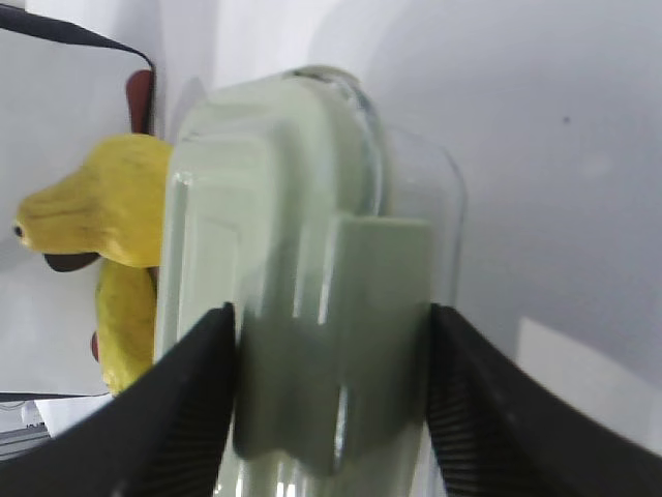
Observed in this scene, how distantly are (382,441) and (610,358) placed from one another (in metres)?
0.06

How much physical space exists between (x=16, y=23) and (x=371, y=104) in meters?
0.27

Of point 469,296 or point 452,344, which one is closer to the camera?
point 452,344

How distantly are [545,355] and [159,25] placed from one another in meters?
0.33

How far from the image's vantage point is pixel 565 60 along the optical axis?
13.5cm

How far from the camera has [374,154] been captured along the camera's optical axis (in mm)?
106

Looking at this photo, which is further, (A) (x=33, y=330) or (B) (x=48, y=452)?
(A) (x=33, y=330)

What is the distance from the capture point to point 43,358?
1.082ft

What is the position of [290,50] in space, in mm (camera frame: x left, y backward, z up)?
(20, -233, 82)

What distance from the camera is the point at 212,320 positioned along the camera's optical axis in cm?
10.6

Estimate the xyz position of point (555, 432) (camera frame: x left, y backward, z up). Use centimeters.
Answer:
(-3.0, -7.0, -2.8)

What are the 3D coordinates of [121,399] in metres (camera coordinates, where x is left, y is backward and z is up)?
(0.033, -0.079, -0.026)

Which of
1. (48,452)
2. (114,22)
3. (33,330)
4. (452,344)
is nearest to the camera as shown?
(48,452)

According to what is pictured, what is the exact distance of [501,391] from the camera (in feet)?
0.27

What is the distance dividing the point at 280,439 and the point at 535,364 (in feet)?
0.25

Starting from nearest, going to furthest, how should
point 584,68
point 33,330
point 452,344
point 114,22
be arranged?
point 452,344
point 584,68
point 33,330
point 114,22

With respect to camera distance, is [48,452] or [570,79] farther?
[570,79]

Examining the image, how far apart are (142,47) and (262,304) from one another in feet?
1.12

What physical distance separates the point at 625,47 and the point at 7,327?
13.68 inches

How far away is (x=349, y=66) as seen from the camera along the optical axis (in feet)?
0.66

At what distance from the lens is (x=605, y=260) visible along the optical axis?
12.5 cm

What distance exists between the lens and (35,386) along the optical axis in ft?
1.10

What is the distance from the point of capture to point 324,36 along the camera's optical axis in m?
0.21
